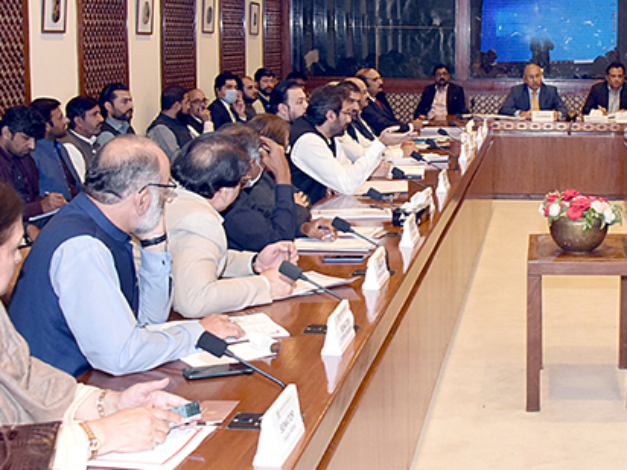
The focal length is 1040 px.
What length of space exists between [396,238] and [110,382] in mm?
1595

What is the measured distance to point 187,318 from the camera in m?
2.50

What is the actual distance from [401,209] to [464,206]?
1.57 metres

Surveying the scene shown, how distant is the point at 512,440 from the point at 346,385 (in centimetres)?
141

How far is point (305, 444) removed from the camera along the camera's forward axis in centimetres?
171

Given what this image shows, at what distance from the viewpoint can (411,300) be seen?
3.17m

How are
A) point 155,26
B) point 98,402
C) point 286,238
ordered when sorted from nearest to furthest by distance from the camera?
point 98,402
point 286,238
point 155,26

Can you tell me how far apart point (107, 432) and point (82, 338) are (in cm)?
46

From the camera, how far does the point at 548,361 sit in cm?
411

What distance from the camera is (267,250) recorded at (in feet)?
9.49

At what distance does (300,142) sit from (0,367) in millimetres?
2921

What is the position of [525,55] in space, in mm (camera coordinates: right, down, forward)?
(2211, -1875, 10679)

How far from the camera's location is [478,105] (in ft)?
35.2

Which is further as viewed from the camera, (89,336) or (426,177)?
(426,177)

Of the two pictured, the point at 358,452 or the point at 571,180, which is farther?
the point at 571,180

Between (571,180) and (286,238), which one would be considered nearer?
(286,238)

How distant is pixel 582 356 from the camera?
415cm

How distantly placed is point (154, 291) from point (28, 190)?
109 inches

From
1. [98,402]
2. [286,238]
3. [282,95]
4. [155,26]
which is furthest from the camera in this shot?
[155,26]

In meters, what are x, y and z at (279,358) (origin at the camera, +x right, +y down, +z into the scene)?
(-0.07, 0.25, 2.15)

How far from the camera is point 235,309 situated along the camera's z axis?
2.53m

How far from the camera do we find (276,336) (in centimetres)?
230

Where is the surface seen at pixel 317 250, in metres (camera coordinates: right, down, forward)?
(0.01, 0.05, 3.20)
